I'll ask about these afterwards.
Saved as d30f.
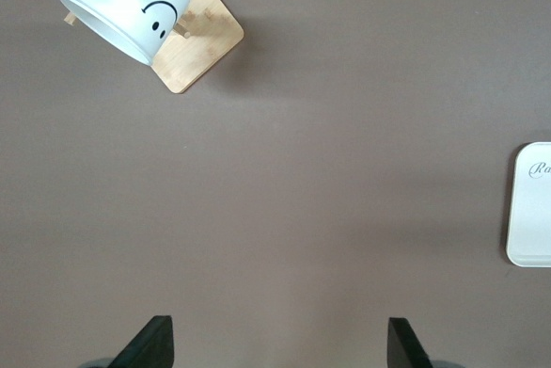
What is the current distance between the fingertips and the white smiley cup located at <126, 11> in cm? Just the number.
33.0
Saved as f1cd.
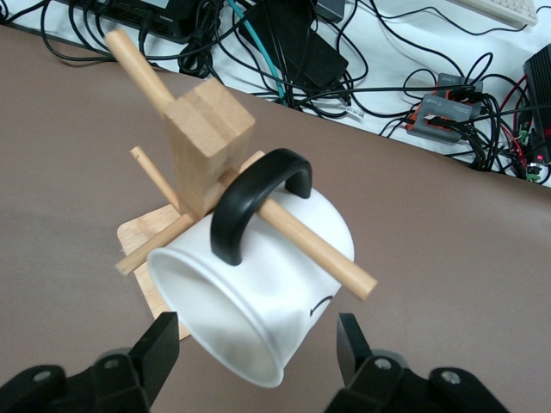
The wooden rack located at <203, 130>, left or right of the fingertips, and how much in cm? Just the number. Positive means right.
-1.7
